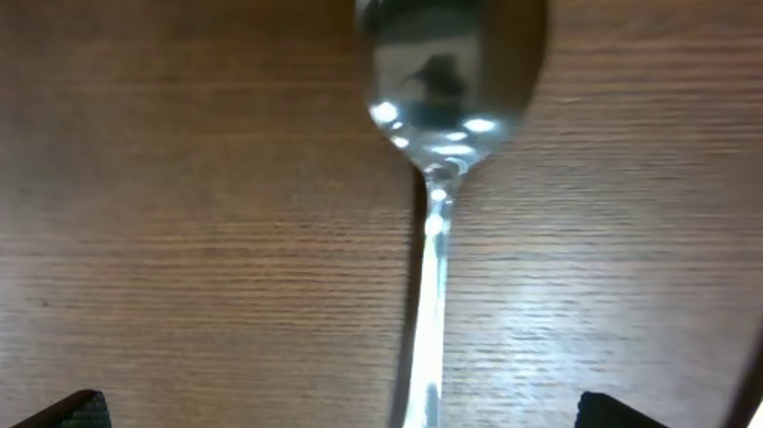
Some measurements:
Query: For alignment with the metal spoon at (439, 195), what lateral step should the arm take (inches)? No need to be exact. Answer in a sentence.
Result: Seen from the wrist camera, the metal spoon at (439, 195) is offset from the fingertips by 1 in to the right.
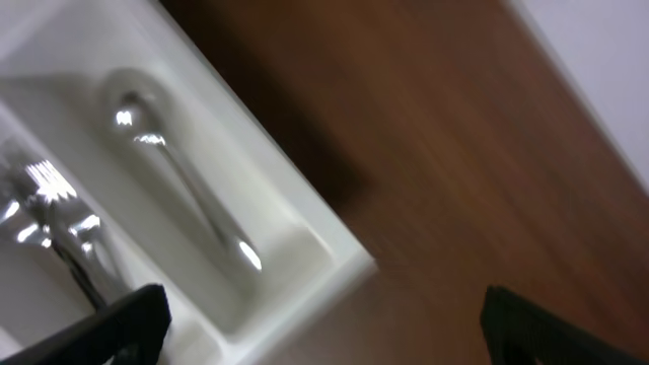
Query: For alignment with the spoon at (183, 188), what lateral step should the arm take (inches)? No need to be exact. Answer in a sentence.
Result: Seen from the wrist camera, the spoon at (183, 188) is offset from the fingertips by 4 in to the left.
